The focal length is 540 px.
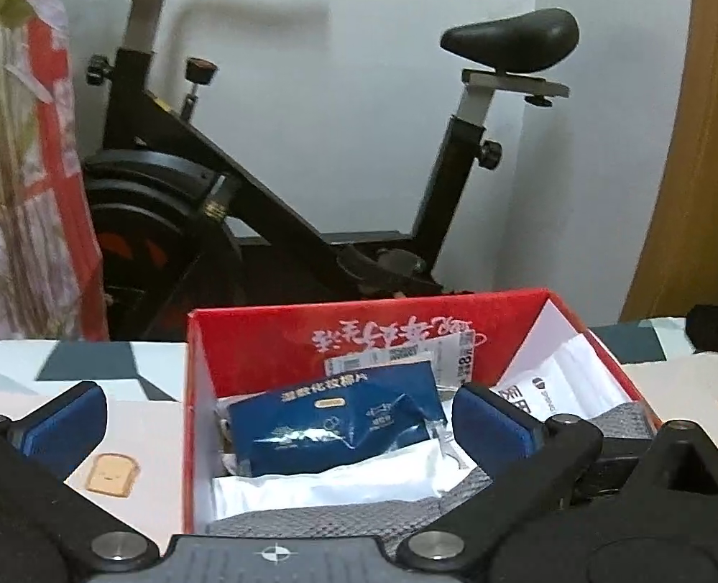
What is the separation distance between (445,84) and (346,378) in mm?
954

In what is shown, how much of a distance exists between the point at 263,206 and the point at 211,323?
0.58m

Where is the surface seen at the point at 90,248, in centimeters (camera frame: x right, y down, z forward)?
(-42.8, -6.7, 78.5)

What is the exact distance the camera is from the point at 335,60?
1.07 meters

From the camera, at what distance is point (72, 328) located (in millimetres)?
717

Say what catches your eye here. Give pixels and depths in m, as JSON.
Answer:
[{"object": "green plant", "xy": [1, 62], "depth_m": 0.468}, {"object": "red cardboard box", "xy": [259, 341], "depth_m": 0.408}, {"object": "blue soft packet", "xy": [332, 415], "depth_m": 0.339}, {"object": "grey cloth", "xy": [323, 515], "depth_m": 0.284}, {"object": "exercise bike", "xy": [266, 204], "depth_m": 0.938}]

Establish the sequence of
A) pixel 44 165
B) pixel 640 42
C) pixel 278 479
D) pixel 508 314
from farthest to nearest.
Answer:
pixel 640 42 → pixel 44 165 → pixel 508 314 → pixel 278 479

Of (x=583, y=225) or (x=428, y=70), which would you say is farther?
(x=428, y=70)

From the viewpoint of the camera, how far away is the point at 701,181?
645mm

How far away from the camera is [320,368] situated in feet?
1.42

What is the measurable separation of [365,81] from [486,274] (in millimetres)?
612

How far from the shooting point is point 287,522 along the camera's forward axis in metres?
0.28

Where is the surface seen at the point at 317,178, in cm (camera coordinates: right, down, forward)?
(-9.3, -25.6, 120.5)

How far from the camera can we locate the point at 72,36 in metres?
0.90

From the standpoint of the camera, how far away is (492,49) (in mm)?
810

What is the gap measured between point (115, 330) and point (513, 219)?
963mm

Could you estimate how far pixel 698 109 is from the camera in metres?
0.61

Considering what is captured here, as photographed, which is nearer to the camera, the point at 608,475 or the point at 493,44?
the point at 608,475
